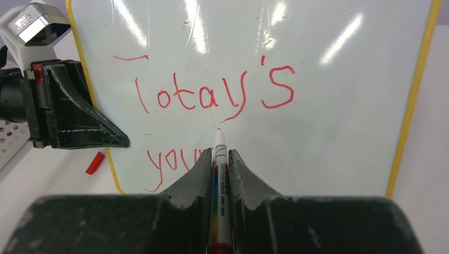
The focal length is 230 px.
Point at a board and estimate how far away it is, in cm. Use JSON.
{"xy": [287, 71], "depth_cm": 22.5}
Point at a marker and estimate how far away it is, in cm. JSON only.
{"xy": [220, 234], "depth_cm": 8.4}
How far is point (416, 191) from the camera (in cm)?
29.9
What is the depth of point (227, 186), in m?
0.110
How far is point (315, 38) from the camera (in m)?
0.207
